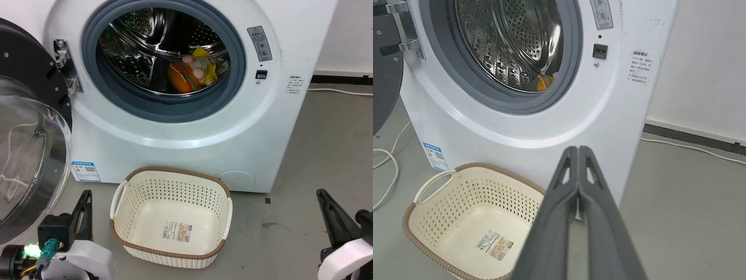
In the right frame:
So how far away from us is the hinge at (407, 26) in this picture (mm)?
486

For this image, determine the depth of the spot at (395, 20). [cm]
46.4

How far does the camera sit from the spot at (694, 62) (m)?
0.777

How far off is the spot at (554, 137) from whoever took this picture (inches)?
20.0

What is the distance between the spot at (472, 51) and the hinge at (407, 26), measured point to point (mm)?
143

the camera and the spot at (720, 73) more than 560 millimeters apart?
Yes

